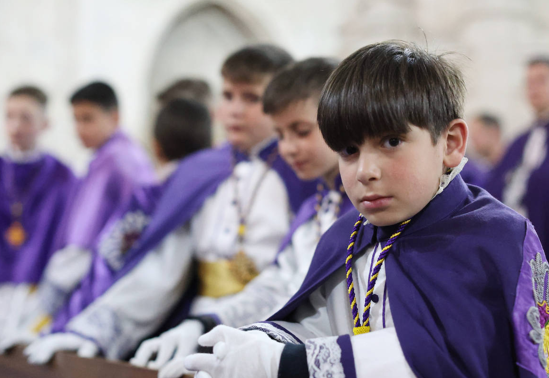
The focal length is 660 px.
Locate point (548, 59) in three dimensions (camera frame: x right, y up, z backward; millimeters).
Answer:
(1947, 921, -4666)

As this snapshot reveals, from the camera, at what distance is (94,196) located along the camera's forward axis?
3420 mm

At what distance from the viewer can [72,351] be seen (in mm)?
2279

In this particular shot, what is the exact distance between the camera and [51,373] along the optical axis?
7.02ft

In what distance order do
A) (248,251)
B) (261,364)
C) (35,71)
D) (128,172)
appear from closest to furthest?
1. (261,364)
2. (248,251)
3. (128,172)
4. (35,71)

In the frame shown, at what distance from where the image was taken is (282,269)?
202cm

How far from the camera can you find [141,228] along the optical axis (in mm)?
2833

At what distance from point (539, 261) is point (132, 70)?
22.0 feet

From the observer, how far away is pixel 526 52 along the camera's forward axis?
22.3ft

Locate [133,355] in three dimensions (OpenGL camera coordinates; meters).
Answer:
(-0.53, -0.63, -2.52)

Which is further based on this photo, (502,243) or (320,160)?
(320,160)

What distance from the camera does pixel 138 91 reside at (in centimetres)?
744

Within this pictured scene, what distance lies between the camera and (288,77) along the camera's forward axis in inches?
77.6

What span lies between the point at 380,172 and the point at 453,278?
0.23 metres

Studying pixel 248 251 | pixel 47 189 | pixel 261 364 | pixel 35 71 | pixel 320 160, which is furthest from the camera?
pixel 35 71

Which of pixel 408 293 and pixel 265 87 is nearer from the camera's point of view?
pixel 408 293

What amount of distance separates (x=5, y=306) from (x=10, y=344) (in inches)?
70.0

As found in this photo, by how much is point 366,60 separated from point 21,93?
3.69 metres

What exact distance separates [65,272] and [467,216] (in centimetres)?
241

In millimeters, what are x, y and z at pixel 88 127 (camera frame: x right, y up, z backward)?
(-1037, 341, -3739)

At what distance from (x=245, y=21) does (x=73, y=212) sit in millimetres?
5628

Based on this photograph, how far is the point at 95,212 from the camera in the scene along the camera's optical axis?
11.0ft

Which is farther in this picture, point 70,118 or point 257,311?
point 70,118
